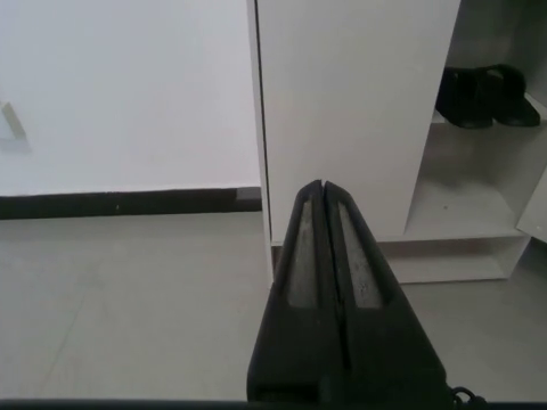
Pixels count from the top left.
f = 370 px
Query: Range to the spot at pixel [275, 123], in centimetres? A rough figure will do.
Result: The depth is 48 cm.
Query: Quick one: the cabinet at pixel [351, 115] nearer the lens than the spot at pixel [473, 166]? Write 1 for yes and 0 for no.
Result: 1
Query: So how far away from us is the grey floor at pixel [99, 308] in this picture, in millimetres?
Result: It's about 718 mm away.
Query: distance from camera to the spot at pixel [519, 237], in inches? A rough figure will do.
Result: The spot at pixel [519, 237] sits about 25 in away.
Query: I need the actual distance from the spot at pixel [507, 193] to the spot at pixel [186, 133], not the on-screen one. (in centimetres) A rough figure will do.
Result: Roughly 64 cm in a straight line.
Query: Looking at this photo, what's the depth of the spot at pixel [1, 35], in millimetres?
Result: The camera is 664 mm from the spot at pixel [1, 35].
